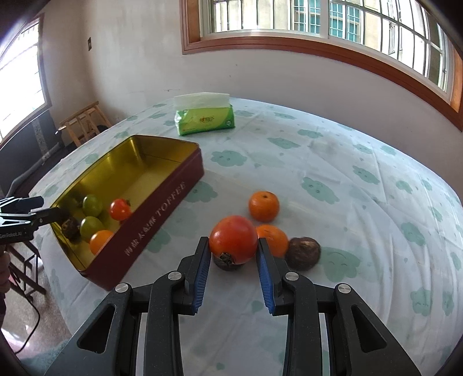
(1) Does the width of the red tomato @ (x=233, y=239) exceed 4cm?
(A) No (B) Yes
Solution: (A)
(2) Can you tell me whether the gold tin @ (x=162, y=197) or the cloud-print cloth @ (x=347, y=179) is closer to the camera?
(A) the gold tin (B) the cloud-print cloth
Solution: (A)
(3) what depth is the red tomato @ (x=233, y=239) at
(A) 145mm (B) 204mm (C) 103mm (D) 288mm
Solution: (C)
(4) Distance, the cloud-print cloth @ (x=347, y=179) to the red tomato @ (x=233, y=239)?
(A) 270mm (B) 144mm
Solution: (A)
